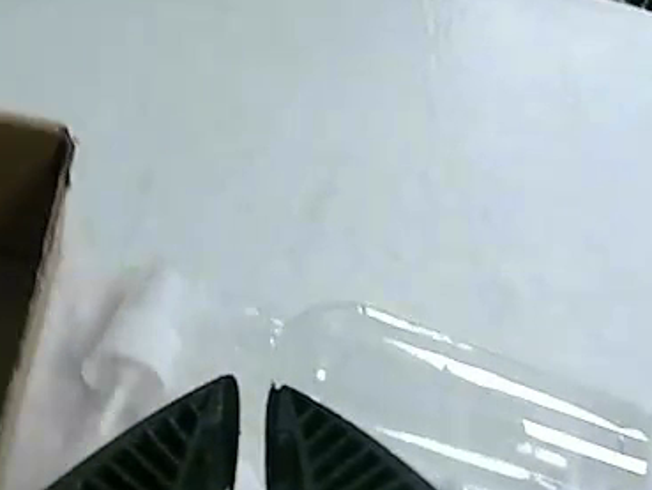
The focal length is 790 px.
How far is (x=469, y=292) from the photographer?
0.290 metres

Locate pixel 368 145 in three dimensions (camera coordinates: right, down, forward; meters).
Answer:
(0.017, -0.040, 0.332)

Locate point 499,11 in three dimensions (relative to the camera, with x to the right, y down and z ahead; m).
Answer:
(0.093, -0.125, 0.448)

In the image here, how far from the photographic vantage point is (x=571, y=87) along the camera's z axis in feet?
1.352

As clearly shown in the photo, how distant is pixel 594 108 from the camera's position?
0.404 m

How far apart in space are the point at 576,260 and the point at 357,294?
99mm

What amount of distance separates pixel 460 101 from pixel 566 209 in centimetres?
7.2

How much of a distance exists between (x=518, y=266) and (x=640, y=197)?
0.297 feet

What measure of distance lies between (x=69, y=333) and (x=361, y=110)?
16.8 cm

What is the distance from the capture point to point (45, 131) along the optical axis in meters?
0.202

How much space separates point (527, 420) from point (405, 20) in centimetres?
23.0

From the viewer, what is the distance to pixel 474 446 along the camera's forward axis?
0.805 feet

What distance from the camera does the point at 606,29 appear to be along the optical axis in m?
0.471

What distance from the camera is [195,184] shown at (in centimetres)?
28.7

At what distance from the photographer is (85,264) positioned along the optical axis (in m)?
0.251

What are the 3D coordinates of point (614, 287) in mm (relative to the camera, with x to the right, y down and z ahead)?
(111, 17, 315)

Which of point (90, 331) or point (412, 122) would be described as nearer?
point (90, 331)

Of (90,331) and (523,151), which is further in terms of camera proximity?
(523,151)

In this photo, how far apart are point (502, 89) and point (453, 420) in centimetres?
19.7

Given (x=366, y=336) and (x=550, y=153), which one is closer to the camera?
(x=366, y=336)

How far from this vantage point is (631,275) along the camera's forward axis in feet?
1.062
